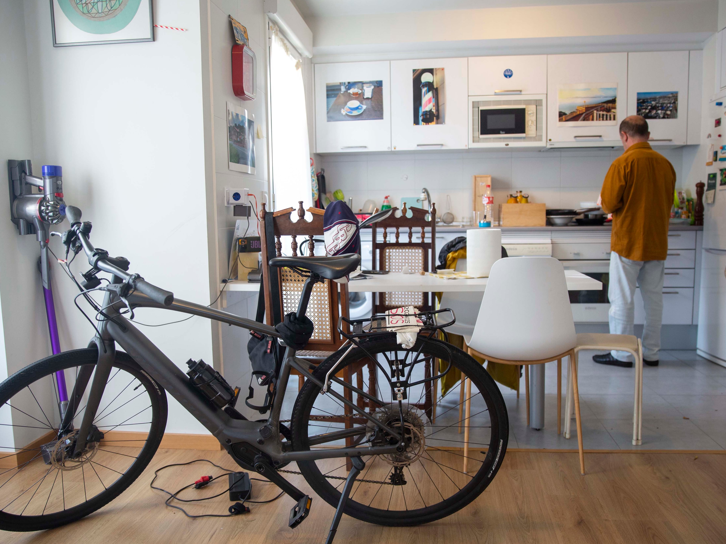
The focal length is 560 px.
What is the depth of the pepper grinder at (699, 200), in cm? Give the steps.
Opposite edges: (700, 181), (698, 225)
Real span: about 32.2 cm
Span in pixels = sqrt((700 - 698)^2 + (225 - 181)^2) = 44 px
Distance from the camera = focal length * real span / span in pixels = 560 * 32.2 / 44 = 409.8 cm
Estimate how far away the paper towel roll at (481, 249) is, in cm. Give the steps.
Opposite edges: (485, 227), (485, 277)
Real span: about 21.0 cm
Span in pixels = 277 - 227 = 50 px
Distance from the camera = focal length * real span / span in pixels = 560 * 21.0 / 50 = 235.2 cm
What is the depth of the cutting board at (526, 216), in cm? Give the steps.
Opposite edges: (501, 215), (546, 216)
Real span: about 36.1 cm
Span in pixels = sqrt((546 - 501)^2 + (216 - 215)^2) = 45 px
Distance from the camera = focal length * real span / span in pixels = 560 * 36.1 / 45 = 449.2 cm
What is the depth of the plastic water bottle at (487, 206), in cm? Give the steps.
Opposite edges: (490, 184), (485, 227)
Real span: about 35.6 cm
Span in pixels = sqrt((490 - 485)^2 + (227 - 184)^2) = 43 px
Distance from the camera = focal length * real span / span in pixels = 560 * 35.6 / 43 = 463.6 cm
